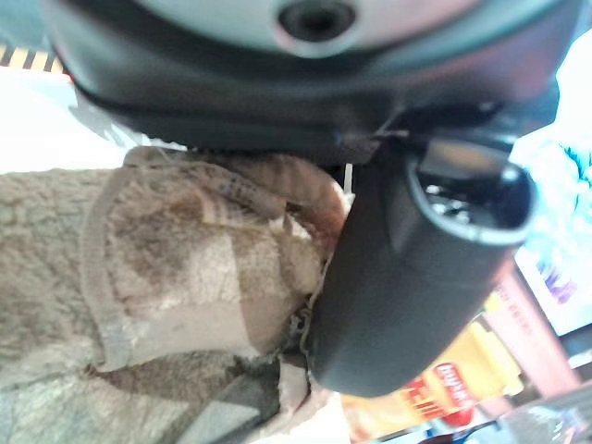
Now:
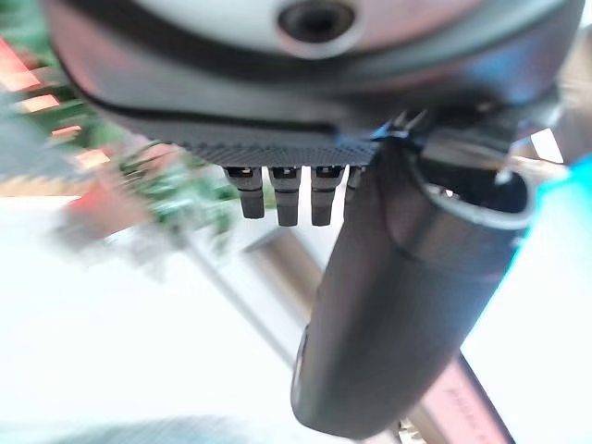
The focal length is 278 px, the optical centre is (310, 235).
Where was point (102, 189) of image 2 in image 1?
hidden
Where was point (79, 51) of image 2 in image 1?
on the gripper
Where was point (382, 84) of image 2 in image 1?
on the gripper
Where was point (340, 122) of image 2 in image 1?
on the gripper
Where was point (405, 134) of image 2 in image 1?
on the gripper
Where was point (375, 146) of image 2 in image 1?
on the gripper
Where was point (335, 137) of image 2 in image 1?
on the gripper
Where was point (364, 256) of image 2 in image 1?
on the gripper
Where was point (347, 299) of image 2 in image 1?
on the gripper
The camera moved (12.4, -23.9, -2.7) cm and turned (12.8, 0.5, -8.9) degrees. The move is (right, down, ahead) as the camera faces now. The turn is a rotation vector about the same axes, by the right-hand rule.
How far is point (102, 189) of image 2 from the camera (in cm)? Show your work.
Same point in image 1: hidden, so can't triangulate
Estimated depth ≈ 93.2 cm
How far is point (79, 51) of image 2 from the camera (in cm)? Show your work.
Same point in image 1: it moves with the camera, so can't triangulate
Estimated depth ≈ 4.4 cm
